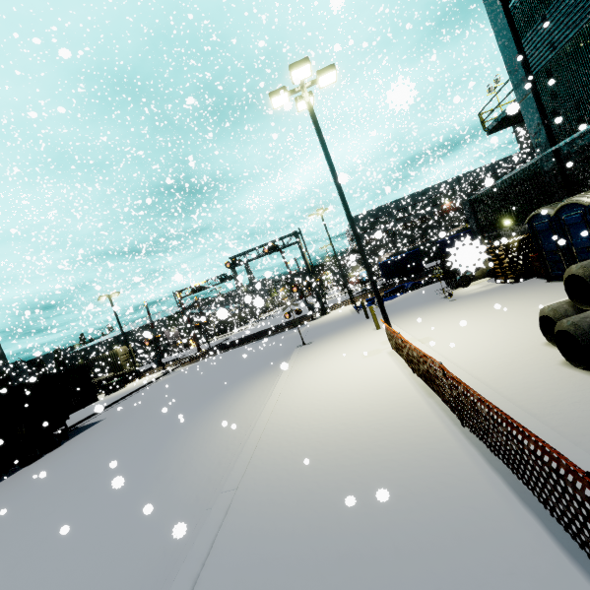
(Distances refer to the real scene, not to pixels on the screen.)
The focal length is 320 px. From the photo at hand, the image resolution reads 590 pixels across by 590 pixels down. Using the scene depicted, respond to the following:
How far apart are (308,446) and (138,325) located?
2951 inches

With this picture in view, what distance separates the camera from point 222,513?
5.05 m

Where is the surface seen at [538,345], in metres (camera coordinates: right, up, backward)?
(5.79, -1.21, -7.51)

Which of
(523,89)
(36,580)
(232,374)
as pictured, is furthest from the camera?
(232,374)

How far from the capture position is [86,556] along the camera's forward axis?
5.75m

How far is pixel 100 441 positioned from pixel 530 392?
53.1 ft

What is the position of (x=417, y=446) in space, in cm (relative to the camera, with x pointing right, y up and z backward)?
(196, -244, -502)

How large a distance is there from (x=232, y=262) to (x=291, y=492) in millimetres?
27976

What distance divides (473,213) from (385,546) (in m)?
22.1

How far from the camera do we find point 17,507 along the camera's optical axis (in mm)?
9565

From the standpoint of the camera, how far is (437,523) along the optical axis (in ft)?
11.5

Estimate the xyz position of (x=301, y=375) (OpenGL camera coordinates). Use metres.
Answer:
(0.26, -3.06, -11.85)

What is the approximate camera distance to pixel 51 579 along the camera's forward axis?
17.8 feet

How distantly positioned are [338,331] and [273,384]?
709 cm

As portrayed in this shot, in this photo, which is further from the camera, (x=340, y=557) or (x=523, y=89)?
(x=523, y=89)

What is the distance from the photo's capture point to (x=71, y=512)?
7.84m

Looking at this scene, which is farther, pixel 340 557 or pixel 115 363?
pixel 115 363

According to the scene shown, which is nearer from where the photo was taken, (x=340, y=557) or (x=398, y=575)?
(x=398, y=575)

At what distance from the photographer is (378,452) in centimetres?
523

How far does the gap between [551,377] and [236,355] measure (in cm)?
2386

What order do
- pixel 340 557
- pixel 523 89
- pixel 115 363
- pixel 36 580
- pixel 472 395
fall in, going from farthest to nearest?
1. pixel 115 363
2. pixel 523 89
3. pixel 36 580
4. pixel 472 395
5. pixel 340 557

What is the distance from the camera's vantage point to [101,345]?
70528 mm

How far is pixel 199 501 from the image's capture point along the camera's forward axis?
6.22 metres
